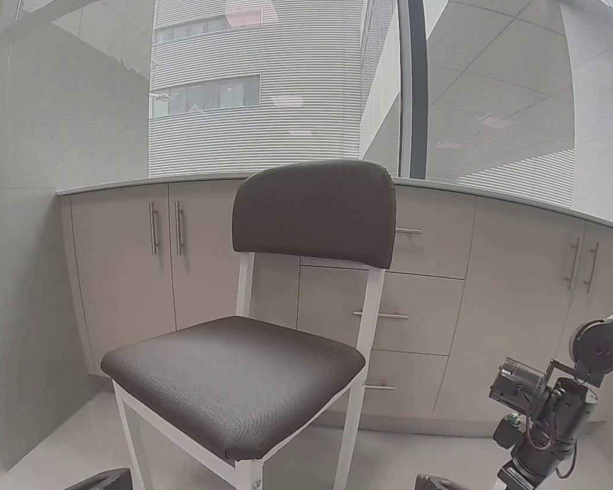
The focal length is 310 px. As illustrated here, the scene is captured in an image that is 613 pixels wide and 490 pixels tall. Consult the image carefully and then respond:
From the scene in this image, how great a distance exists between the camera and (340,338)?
0.827 metres

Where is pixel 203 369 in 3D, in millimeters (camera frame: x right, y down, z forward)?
(-158, 187, 423)

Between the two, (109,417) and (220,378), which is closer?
(220,378)

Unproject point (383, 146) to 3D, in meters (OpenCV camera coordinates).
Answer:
(0.328, -0.425, 1.310)

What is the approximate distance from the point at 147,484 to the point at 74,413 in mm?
581

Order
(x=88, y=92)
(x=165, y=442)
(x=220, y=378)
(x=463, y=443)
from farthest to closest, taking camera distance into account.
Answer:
(x=88, y=92)
(x=463, y=443)
(x=165, y=442)
(x=220, y=378)

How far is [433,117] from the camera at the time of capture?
1164 millimetres

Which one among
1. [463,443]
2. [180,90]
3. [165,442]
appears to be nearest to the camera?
[165,442]

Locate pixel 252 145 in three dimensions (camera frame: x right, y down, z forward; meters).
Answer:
(-0.239, -0.463, 1.401)

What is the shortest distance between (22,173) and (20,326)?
0.456 meters

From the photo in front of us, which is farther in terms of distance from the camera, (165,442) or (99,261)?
(99,261)

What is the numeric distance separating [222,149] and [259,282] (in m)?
0.848

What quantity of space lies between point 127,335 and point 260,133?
1.027 metres

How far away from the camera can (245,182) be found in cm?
72.9

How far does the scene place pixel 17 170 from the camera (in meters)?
0.662

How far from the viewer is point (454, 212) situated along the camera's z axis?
0.770m

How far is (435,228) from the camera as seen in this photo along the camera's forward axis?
2.554 ft

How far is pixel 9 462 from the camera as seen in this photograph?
471 millimetres

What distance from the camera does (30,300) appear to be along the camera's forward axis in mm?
685

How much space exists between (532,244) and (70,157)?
4.754 feet

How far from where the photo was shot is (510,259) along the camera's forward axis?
0.770 m

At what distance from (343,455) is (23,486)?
902 mm
